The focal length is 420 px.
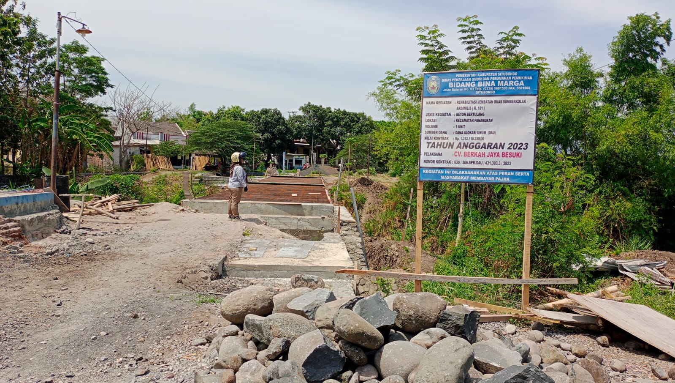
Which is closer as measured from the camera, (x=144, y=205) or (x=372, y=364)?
(x=372, y=364)

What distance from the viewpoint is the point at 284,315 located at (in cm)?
361

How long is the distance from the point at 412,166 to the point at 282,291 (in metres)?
10.5

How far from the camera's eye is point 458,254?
30.2ft

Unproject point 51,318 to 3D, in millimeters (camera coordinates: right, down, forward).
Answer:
(-2929, 1302, 4324)

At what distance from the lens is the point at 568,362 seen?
3.63 metres

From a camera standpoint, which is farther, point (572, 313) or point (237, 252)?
point (237, 252)

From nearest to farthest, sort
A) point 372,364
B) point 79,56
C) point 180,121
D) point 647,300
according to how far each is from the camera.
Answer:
1. point 372,364
2. point 647,300
3. point 79,56
4. point 180,121

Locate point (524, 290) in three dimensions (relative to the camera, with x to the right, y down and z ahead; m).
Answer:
(2.14, 1.13, 4.85)

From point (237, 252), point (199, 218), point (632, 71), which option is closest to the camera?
point (237, 252)

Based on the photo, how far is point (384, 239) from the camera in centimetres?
1380

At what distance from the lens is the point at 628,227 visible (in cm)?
1145

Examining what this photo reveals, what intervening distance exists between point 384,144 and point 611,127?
296 inches

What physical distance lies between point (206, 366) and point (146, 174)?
27903mm

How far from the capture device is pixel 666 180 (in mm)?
11172

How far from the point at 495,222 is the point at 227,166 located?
30.7 m

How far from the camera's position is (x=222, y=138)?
32.8 meters

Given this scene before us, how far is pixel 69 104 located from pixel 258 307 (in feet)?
50.4

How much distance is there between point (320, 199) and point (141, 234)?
700 centimetres

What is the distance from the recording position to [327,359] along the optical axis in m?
3.10

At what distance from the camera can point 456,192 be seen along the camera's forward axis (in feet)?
41.9

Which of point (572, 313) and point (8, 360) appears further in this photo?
point (572, 313)

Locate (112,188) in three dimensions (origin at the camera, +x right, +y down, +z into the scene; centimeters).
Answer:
(-824, -12, 1545)
